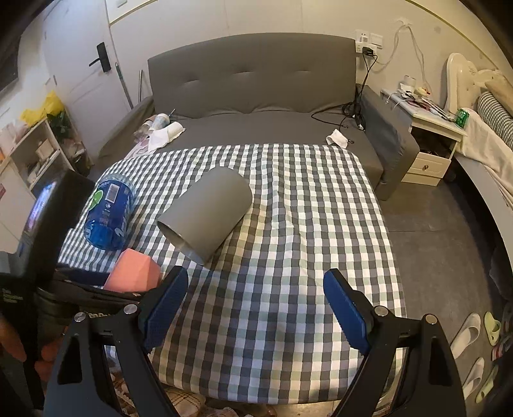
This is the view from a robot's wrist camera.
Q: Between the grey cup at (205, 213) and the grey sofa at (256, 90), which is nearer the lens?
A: The grey cup
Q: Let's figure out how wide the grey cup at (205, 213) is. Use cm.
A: About 6.6cm
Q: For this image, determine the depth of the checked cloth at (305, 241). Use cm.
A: About 22.7cm
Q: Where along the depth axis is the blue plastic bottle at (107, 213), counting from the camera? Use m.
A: About 0.212m
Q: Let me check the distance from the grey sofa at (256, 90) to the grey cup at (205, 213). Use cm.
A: About 94.2cm
